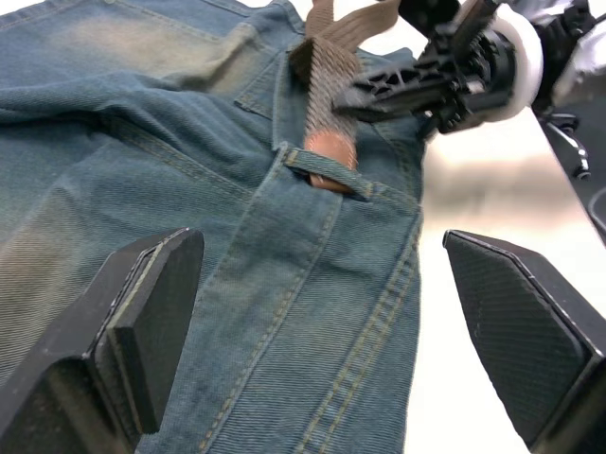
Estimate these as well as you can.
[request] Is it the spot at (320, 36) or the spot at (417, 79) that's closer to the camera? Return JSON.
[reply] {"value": "spot at (417, 79)"}
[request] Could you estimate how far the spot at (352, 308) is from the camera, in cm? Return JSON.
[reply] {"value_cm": 20.8}
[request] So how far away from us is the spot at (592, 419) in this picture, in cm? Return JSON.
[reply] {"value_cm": 5.8}
